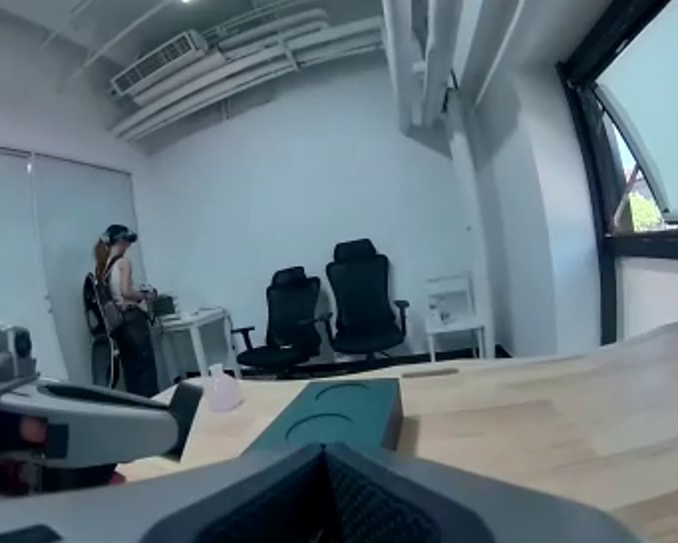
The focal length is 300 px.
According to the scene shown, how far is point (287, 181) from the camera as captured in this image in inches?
105.40

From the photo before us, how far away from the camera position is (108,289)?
204.3 centimetres

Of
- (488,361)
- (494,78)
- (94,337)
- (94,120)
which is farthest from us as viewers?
(94,120)

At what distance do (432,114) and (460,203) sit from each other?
74.6 centimetres

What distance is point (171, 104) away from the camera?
8.142 feet

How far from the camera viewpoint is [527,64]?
1.206 m

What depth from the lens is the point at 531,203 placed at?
4.689 ft

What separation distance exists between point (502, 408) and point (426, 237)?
2.178 meters

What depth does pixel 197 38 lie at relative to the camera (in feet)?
6.605

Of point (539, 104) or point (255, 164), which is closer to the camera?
point (539, 104)

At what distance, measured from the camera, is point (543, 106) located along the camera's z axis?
124.2cm

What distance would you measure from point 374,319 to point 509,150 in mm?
1544

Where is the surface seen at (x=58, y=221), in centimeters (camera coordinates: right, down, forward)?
(-238.9, -48.2, 199.5)

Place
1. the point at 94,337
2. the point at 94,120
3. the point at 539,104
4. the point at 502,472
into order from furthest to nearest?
the point at 94,120 > the point at 94,337 > the point at 539,104 > the point at 502,472

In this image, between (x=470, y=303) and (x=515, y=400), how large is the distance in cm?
202.4

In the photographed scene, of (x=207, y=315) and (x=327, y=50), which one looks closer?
(x=327, y=50)

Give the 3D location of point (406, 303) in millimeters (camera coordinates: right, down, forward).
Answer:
(493, 228, 2150)

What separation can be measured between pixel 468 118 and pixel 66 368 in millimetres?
3768

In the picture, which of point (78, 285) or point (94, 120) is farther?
point (94, 120)

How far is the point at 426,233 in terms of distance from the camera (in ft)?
8.093

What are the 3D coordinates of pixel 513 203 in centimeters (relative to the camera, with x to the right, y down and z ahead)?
(106.7, -42.6, 169.9)

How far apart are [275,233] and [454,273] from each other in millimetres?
1610

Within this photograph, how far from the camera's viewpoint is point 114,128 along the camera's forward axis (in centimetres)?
250.1
